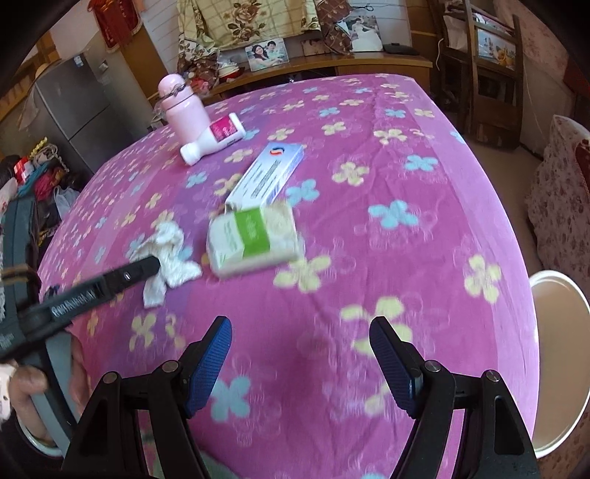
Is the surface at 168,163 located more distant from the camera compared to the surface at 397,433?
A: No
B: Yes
B
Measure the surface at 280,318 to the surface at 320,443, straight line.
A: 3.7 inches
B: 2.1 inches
A
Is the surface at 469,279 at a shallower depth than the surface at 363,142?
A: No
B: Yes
B
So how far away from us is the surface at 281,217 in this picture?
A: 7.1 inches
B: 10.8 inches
A
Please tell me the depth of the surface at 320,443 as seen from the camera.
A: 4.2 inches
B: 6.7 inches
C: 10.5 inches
A
